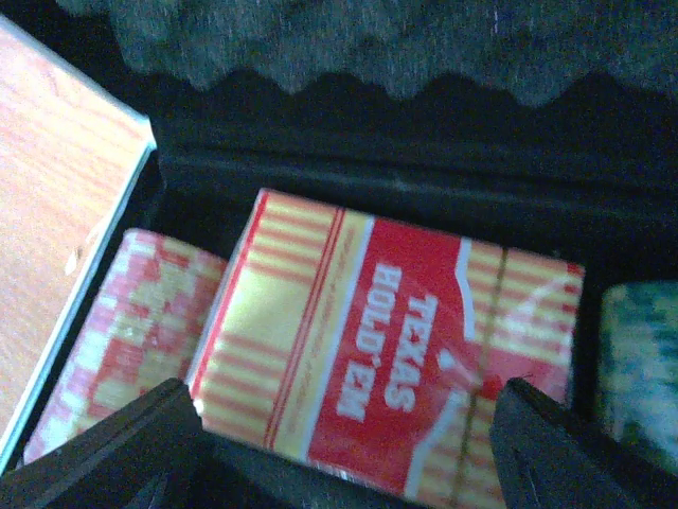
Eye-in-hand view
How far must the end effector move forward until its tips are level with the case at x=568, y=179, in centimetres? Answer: ~2.7 cm
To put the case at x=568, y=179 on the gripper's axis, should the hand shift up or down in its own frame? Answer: up
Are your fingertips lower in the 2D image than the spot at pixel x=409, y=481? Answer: no
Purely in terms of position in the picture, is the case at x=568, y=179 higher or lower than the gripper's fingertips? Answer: higher
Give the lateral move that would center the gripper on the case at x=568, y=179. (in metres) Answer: right: 0.054 m
